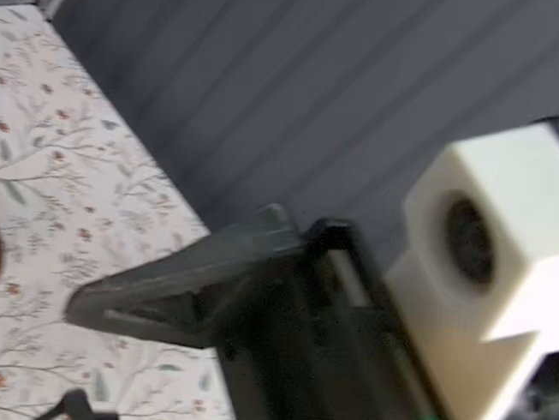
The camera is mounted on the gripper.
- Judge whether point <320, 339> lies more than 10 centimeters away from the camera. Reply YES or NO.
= YES
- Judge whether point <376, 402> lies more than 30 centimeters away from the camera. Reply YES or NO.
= NO
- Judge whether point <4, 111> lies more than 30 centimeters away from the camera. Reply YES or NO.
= YES
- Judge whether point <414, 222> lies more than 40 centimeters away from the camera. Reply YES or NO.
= NO
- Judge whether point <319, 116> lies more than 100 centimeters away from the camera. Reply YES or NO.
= NO
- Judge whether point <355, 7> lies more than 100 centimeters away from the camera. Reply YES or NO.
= NO
